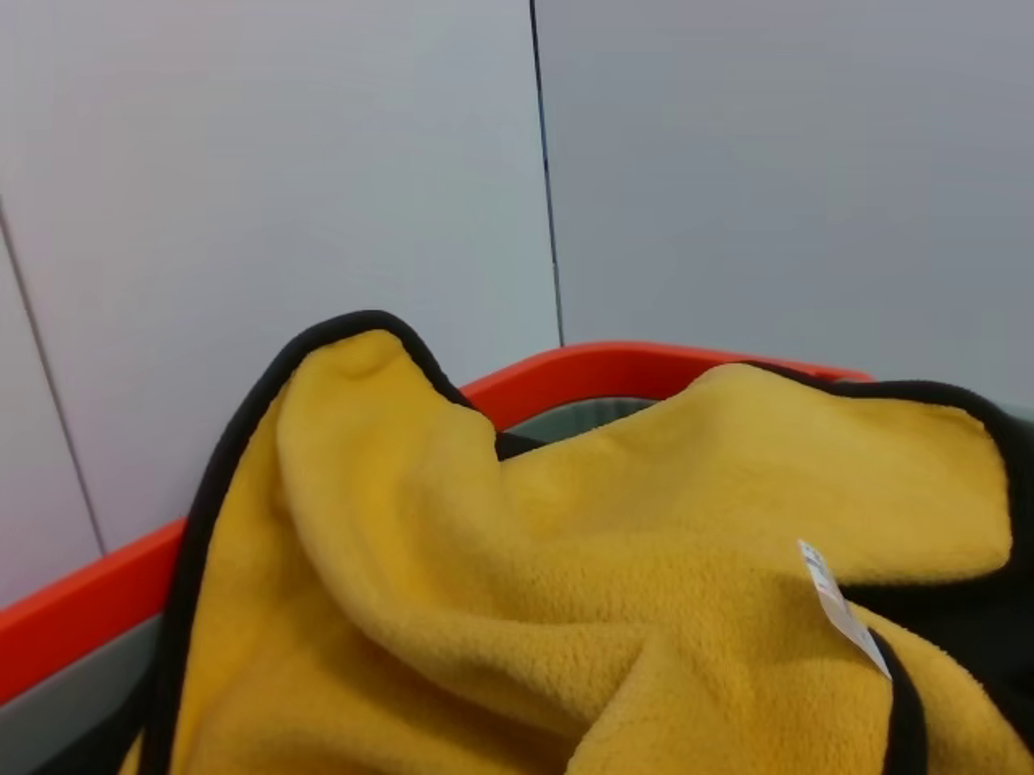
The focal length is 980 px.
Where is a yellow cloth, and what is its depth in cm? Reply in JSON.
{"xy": [590, 604], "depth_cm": 24.6}
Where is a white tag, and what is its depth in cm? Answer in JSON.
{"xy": [834, 606], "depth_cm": 22.8}
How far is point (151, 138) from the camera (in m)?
0.363
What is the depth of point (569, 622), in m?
0.247
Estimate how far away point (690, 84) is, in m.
0.590
